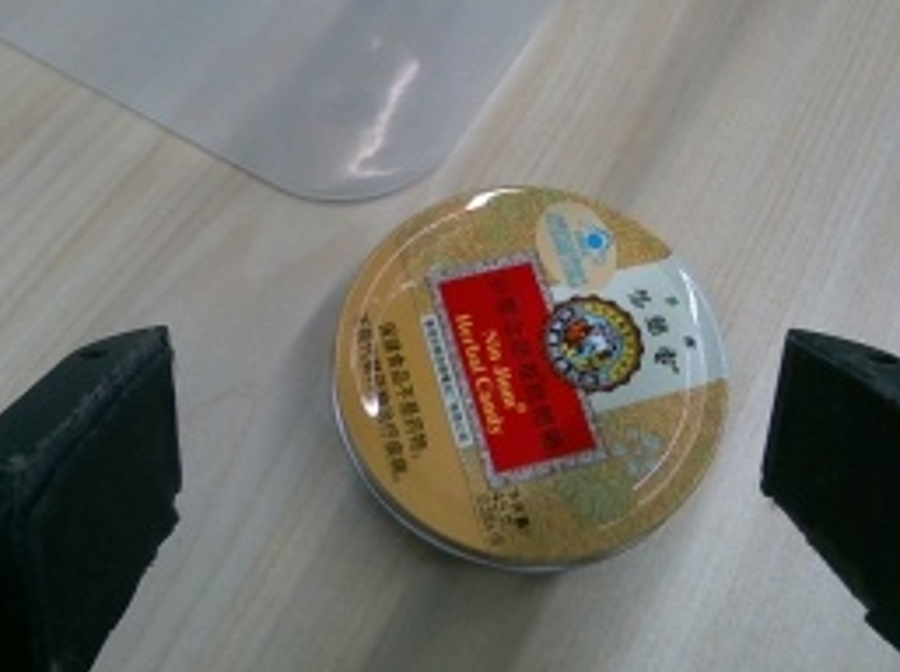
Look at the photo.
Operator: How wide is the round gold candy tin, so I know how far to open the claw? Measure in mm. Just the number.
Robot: 68
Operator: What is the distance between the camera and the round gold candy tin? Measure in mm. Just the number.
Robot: 135
